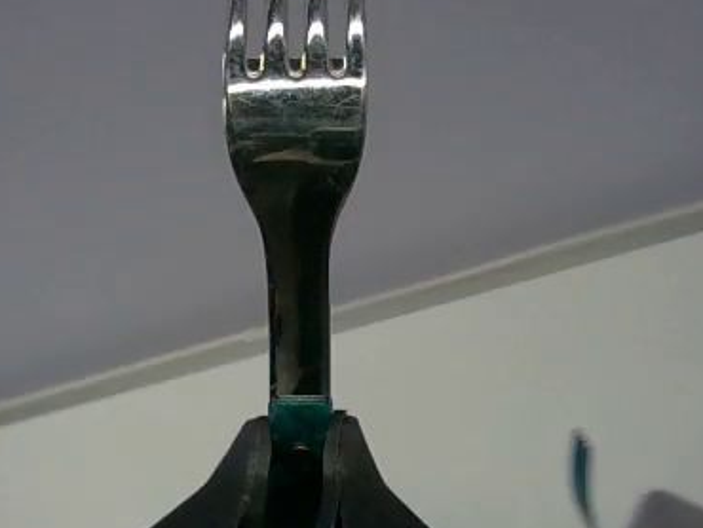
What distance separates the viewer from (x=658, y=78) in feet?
1.680

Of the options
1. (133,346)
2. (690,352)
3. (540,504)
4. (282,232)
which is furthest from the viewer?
(133,346)

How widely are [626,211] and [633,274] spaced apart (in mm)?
69

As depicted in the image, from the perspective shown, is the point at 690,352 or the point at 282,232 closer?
the point at 282,232

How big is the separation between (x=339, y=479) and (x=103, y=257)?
21.42 inches

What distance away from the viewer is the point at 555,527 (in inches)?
17.19

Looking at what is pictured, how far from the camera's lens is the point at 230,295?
0.647 m

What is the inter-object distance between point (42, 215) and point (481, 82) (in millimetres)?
338

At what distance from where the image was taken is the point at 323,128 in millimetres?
135

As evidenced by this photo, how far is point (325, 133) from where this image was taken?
134 mm

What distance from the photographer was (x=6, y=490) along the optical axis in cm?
59.1

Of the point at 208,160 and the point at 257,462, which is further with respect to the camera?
the point at 208,160

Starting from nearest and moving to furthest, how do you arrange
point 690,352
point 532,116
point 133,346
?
1. point 690,352
2. point 532,116
3. point 133,346

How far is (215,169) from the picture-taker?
55.2 cm

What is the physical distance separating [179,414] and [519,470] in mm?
271

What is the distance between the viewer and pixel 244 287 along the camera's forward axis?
2.107 ft

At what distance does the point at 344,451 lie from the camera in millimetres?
119

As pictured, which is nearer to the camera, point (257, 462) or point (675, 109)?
point (257, 462)

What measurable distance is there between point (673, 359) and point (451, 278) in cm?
17.8

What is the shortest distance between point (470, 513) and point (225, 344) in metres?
0.258

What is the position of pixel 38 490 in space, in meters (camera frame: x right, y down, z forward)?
(-0.251, 0.182, 0.580)

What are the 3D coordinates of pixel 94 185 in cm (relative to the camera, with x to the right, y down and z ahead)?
(-18.9, -5.7, 55.5)

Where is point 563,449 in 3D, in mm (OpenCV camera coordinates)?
(134, 118, 470)
